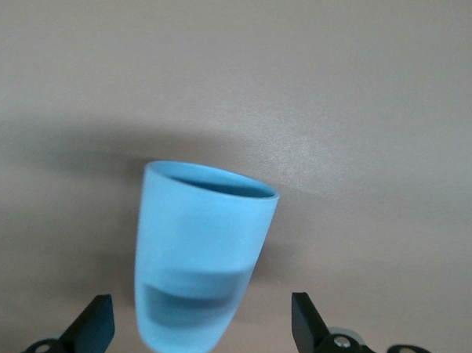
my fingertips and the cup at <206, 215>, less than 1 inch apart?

no

